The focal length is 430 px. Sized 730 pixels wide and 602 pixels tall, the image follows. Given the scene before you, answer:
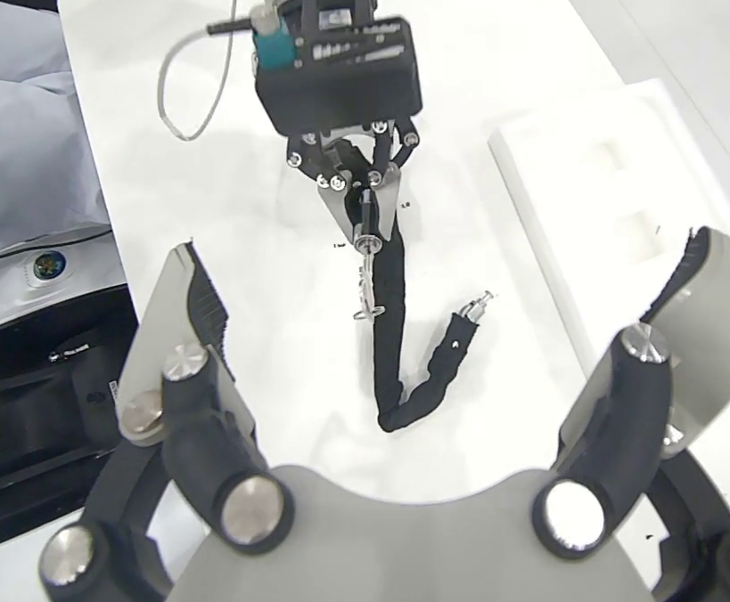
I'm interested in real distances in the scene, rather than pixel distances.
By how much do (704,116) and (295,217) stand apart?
1268 millimetres

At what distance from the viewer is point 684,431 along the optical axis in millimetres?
77

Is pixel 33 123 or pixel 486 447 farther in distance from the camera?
pixel 33 123

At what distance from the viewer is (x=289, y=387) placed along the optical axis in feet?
1.460

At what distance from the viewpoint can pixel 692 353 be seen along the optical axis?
76 mm

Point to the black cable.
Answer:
(396,337)

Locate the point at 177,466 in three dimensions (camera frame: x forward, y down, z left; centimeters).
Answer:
(7.8, 2.6, 3.0)

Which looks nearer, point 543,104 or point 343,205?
point 343,205

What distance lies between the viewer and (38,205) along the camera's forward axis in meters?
0.593

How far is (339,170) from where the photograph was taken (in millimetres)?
285

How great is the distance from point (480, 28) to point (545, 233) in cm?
28.2

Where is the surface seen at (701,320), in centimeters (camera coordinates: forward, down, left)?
(7.5, 0.5, -6.5)

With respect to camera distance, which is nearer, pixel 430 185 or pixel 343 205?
pixel 343 205

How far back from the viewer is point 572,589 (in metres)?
0.056

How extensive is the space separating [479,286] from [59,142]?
557 mm

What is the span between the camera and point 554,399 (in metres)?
0.420

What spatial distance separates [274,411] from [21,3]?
784mm

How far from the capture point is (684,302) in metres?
0.076
